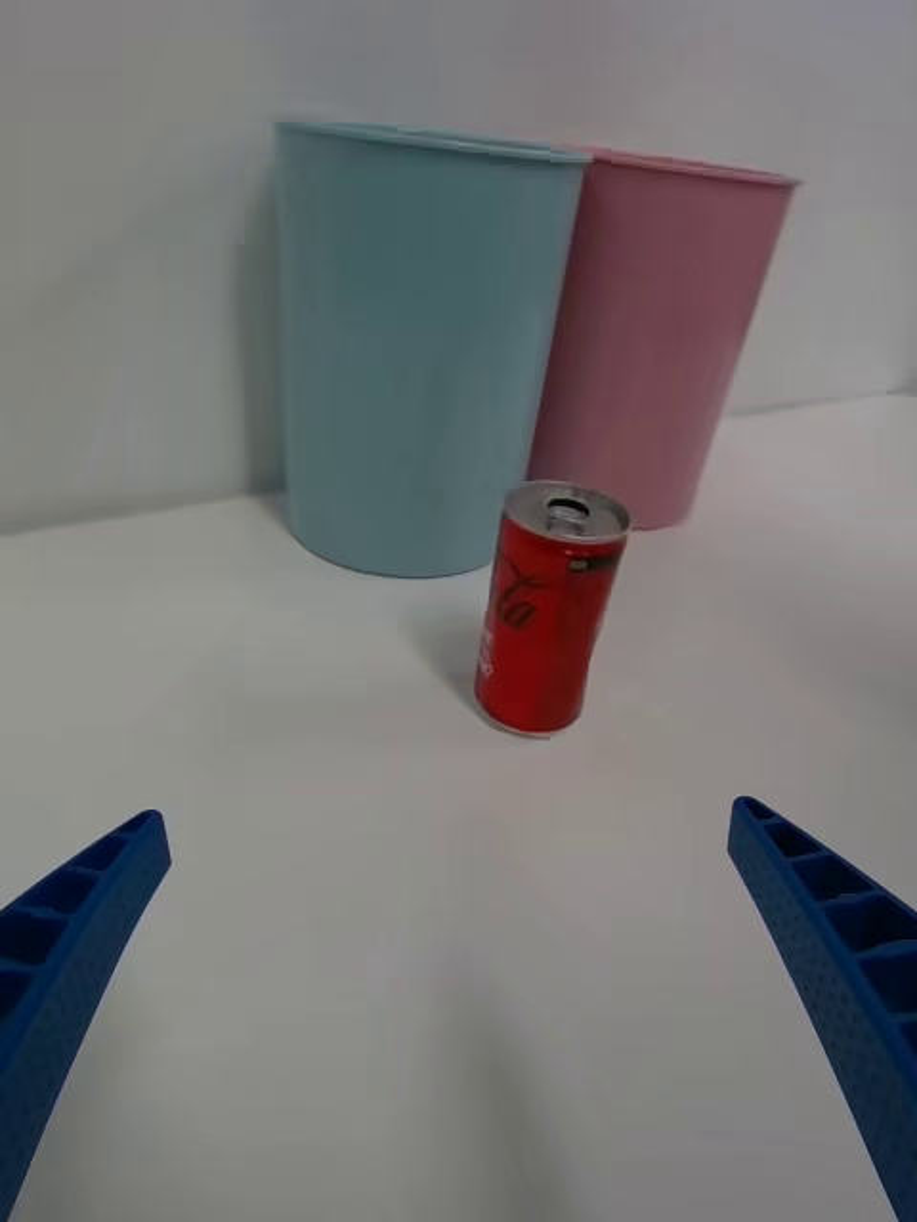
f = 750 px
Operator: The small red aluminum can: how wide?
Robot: 5 centimetres
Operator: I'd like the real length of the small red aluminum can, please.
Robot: 11 centimetres
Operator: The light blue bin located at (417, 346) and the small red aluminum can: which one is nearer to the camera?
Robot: the small red aluminum can
